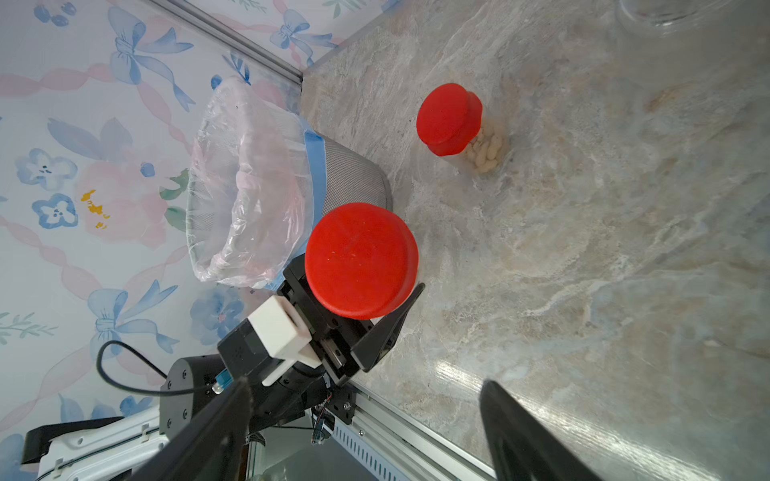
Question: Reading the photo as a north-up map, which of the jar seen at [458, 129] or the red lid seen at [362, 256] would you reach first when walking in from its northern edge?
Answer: the jar

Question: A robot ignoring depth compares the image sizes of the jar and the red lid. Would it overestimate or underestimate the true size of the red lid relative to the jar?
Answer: overestimate

